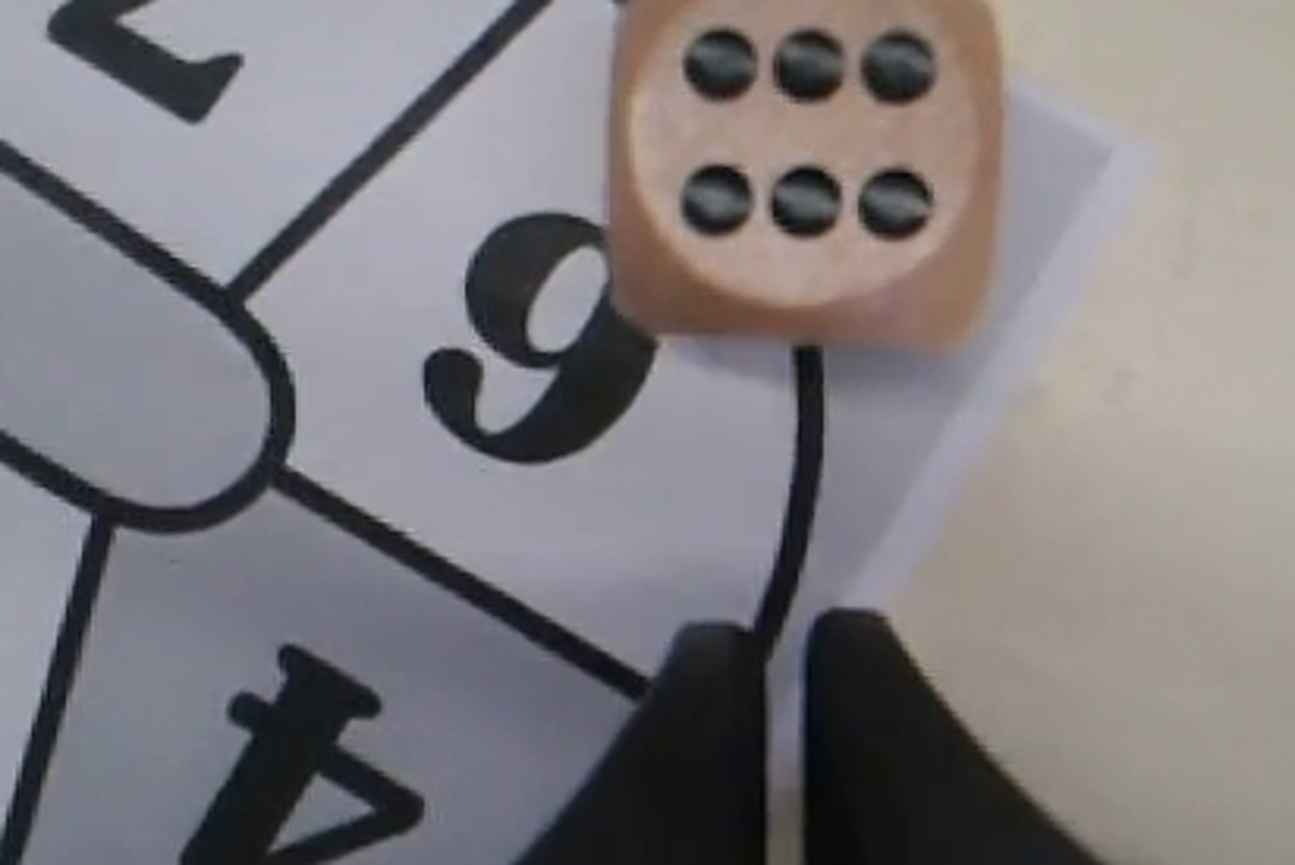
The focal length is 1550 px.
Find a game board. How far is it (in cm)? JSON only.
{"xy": [224, 520], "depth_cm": 14.4}
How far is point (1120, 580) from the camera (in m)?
0.141
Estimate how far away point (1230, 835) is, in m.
0.140
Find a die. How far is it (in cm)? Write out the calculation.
Pixel: (803, 190)
Edges: (611, 132), (1000, 156)
Apparent size = √((1000 − 611)² + (156 − 132)²) = 390 px
True size ≈ 2.9 cm
Depth = focal length × true size / apparent size = 1550 × 2.9 / 390 = 11.5 cm
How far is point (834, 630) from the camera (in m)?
0.112
